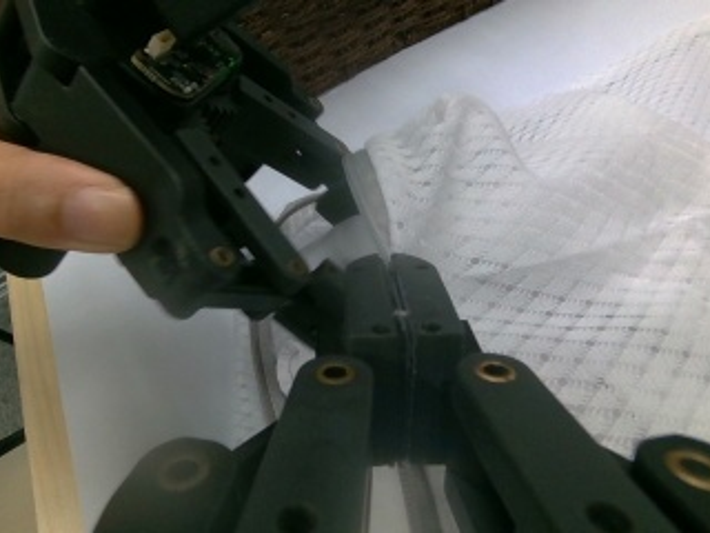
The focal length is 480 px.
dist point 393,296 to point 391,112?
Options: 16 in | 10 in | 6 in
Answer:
10 in
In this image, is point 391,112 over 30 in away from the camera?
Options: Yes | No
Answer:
No
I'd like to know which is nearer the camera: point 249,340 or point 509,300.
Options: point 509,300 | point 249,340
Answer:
point 509,300
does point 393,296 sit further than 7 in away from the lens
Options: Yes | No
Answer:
No
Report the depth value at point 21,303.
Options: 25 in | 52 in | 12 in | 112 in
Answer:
12 in
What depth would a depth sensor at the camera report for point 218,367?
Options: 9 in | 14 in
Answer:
9 in
